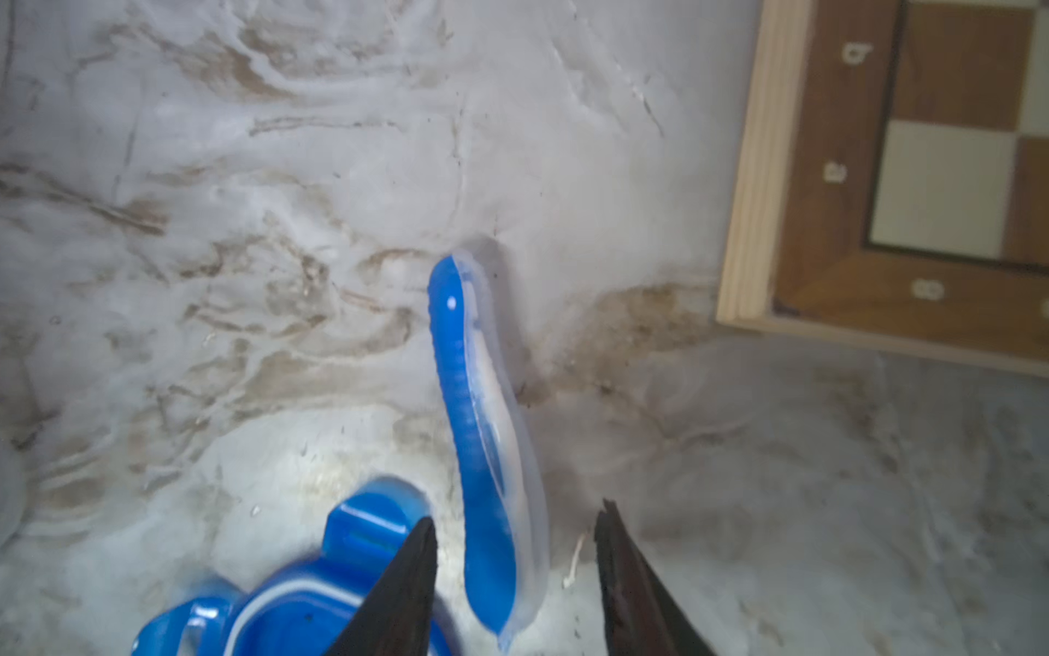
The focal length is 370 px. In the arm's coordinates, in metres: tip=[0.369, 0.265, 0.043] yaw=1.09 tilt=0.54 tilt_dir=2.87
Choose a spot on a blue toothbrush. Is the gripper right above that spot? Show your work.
Blue toothbrush: at (482, 432)
Where the gripper would land: (521, 526)
Gap right in the image ≈ -0.011 m
Gap up in the image ≈ 0.024 m
Image right, in the arm's axes = (cos(yaw), sin(yaw)) = (cos(1.09), sin(1.09)) = (0.462, 0.887)
Image up, in the arm's axes = (-sin(yaw), cos(yaw)) = (-0.887, 0.462)
Move = gap right × image right + gap up × image up = -0.011 × (0.462, 0.887) + 0.024 × (-0.887, 0.462) = (-0.026, 0.001) m
New position = tip + move = (0.369, 0.265) + (-0.026, 0.001) = (0.343, 0.266) m
Distance to move = √((-0.026)² + 0.001²) = 0.026 m
Lined up (within 0.02 m)? 0.026 ≥ 0.02, so no
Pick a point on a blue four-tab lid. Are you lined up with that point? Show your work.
Blue four-tab lid: at (317, 602)
Where the gripper would land: (521, 526)
Gap right in the image ≈ -0.067 m
Gap up in the image ≈ -0.032 m
Image right, in the arm's axes = (cos(yaw), sin(yaw)) = (cos(1.09), sin(1.09)) = (0.462, 0.887)
Image up, in the arm's axes = (-sin(yaw), cos(yaw)) = (-0.887, 0.462)
Move = gap right × image right + gap up × image up = -0.067 × (0.462, 0.887) + (-0.032) × (-0.887, 0.462) = (-0.003, -0.074) m
New position = tip + move = (0.369, 0.265) + (-0.003, -0.074) = (0.366, 0.191) m
Distance to move = √((-0.003)² + (-0.074)²) = 0.074 m
Lined up (within 0.02 m)? 0.074 ≥ 0.02, so no
